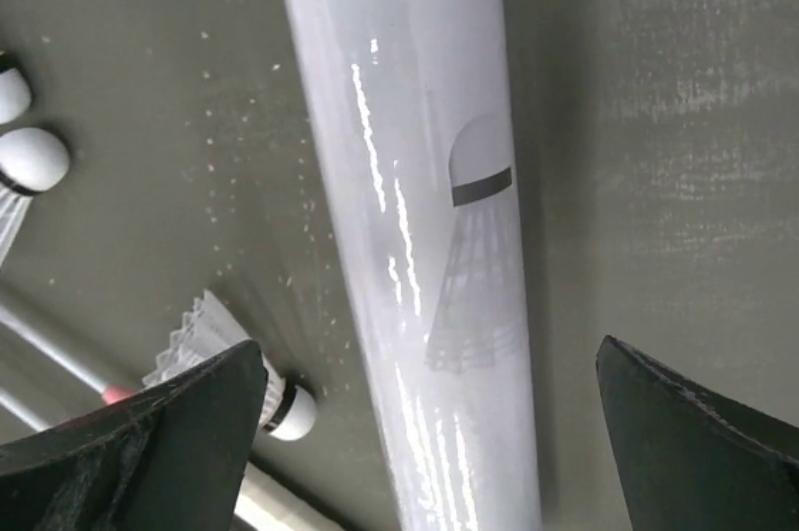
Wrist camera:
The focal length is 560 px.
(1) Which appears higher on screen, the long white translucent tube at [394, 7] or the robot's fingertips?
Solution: the long white translucent tube at [394, 7]
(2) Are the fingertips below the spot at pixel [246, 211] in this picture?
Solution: yes
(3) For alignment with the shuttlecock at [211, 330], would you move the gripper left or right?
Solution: left
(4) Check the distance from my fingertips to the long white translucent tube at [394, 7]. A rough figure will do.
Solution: approx. 0.09 metres
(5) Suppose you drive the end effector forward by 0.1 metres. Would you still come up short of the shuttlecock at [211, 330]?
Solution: no
